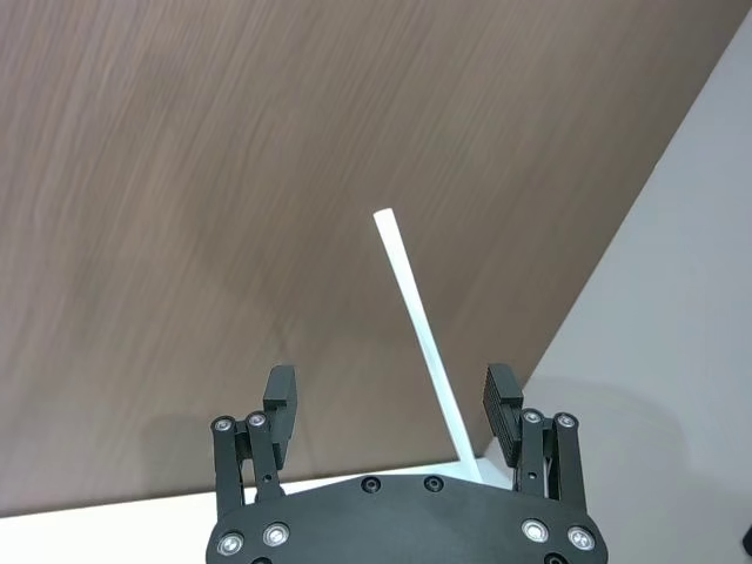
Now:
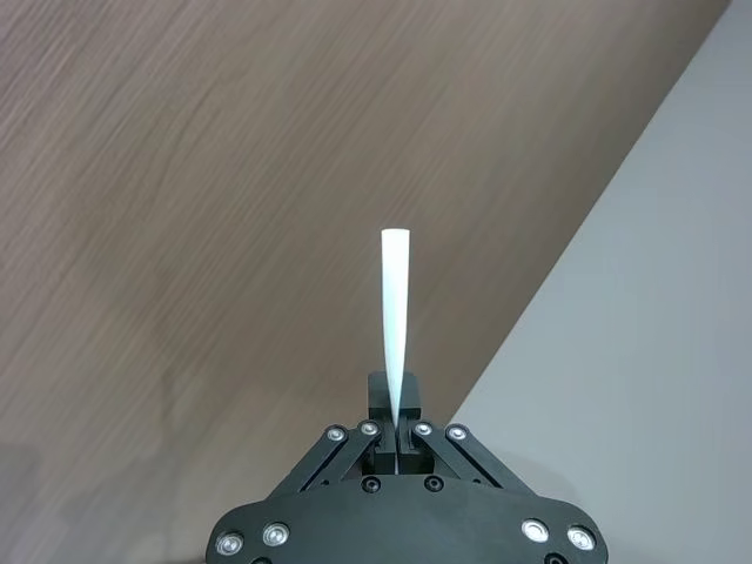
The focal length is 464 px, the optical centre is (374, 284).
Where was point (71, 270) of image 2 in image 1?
[206, 276]
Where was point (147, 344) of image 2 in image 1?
[271, 316]
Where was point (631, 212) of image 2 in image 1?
[729, 84]
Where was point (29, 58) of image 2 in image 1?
[145, 147]
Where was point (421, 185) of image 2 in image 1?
[466, 132]
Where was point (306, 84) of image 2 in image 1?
[333, 88]
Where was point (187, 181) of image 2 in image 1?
[264, 192]
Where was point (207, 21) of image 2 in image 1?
[244, 74]
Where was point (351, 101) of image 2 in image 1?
[377, 86]
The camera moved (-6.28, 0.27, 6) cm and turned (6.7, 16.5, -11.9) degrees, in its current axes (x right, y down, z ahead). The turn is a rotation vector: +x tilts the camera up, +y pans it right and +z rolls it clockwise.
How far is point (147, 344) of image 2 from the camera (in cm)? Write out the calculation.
In image 1: (271, 316)
Lens distortion: small
Corrected for the turn = (271, 316) rotated by (-6.7, -16.5, 11.9) degrees = (104, 338)
Shift in x = 104 − 147 = -43 px
Pixels from centre = 104 − 374 = -270 px
Depth = (focal length × move right − pixels from centre × move ahead) ÷ shift = (464 × (-6.28) − (-270) × 6) ÷ (-43) = (-2913.92 − (-1620)) ÷ (-43) = -1293.92 ÷ (-43) = 30.1 cm
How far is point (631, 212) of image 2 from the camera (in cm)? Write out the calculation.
In image 1: (729, 84)
Lens distortion: small
Corrected for the turn = (729, 84) rotated by (-6.7, -16.5, 11.9) degrees = (566, 221)
Shift in x = 566 − 631 = -65 px
Pixels from centre = 566 − 374 = 192 px
Depth = (focal length × move right − pixels from centre × move ahead) ÷ shift = (464 × (-6.28) − 192 × 6) ÷ (-65) = (-2913.92 − 1152) ÷ (-65) = -4065.92 ÷ (-65) = 62.6 cm
